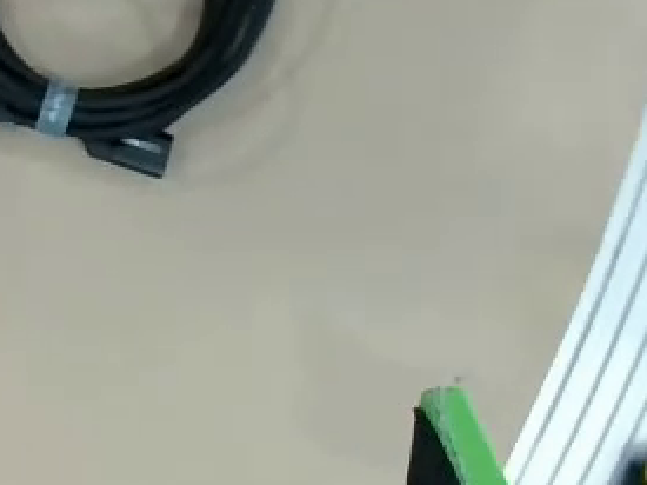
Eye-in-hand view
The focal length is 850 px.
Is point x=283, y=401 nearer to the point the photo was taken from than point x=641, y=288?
yep
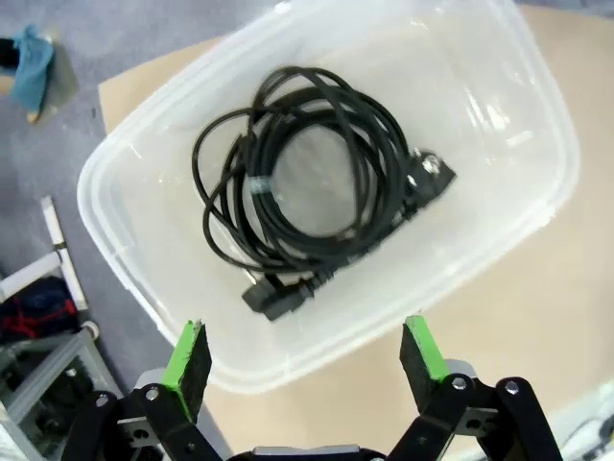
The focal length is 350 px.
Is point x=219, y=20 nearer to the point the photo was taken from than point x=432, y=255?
nope
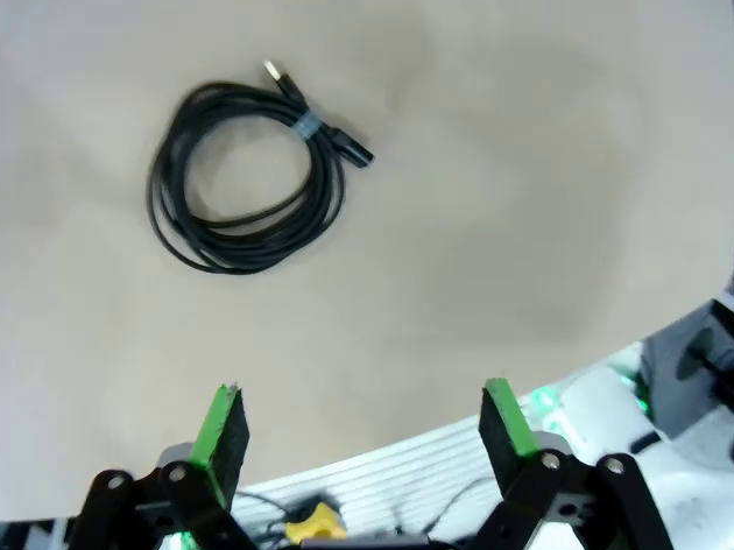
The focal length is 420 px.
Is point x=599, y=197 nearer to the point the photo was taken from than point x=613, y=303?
yep
